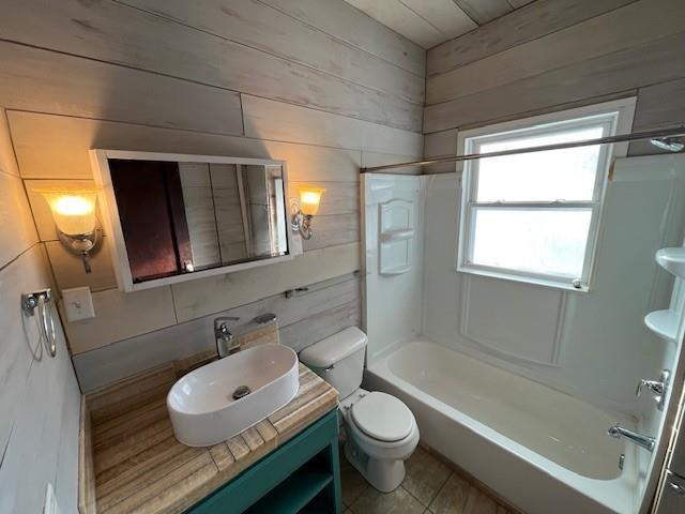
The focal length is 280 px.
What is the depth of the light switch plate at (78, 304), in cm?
96.5
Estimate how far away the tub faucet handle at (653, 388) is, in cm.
109.2
